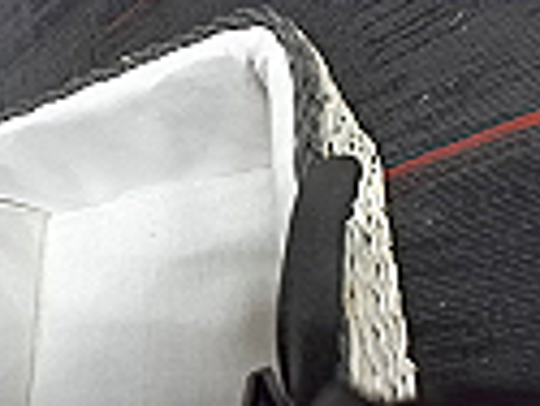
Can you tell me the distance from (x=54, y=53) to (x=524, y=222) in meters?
0.577

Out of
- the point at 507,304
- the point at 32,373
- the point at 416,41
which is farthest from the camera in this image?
the point at 32,373

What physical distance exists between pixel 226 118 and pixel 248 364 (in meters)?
0.185

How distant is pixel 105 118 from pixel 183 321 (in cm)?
17.9

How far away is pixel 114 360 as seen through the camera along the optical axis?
0.338 m

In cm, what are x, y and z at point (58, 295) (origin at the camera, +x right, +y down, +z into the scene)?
(-22.6, 10.0, 37.8)

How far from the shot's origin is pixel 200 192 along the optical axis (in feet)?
1.099

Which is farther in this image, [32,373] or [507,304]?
[32,373]

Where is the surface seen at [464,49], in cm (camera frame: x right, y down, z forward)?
(13.9, -11.1, 29.1)

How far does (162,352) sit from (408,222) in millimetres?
228

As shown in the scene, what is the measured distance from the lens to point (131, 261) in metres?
0.351

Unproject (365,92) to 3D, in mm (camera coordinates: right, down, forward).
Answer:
(75, -88, 314)

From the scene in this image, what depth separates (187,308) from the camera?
31.9cm

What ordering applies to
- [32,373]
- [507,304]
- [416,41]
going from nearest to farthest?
[507,304]
[416,41]
[32,373]

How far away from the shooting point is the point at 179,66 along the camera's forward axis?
22.6 cm

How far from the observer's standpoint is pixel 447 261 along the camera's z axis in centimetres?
27.0

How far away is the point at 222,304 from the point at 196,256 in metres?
0.048

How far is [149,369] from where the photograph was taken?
322 mm

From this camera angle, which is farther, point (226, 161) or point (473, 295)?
point (226, 161)

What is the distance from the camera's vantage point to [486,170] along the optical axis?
27.2cm

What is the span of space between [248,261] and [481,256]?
0.160 meters

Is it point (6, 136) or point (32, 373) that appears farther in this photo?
point (32, 373)

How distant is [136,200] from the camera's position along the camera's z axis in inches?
14.24
